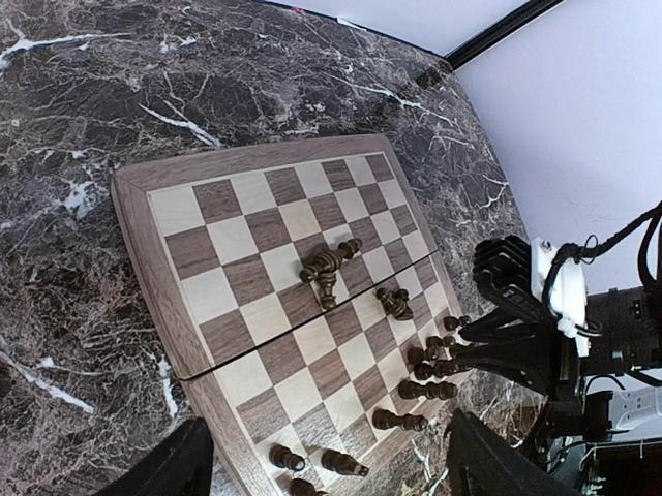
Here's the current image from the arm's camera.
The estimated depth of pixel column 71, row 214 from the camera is 19.9 cm.
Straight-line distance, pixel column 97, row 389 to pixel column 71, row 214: 11.7 cm.
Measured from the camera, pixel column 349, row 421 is 25.1 cm away.
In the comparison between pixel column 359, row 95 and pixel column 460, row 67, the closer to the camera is pixel column 359, row 95.
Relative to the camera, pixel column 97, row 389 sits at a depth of 18.0 cm.
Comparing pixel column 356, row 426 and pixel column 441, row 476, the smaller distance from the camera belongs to pixel column 356, row 426.
